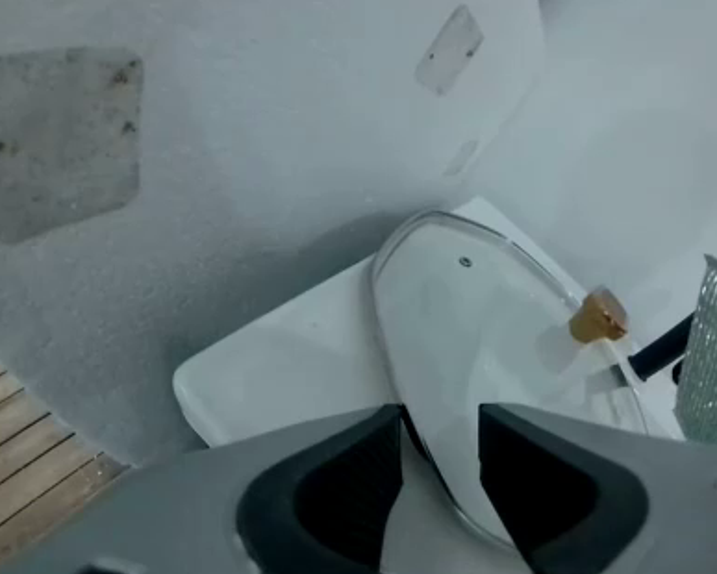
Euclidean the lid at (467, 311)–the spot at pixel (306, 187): 0.149 metres
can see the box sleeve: No
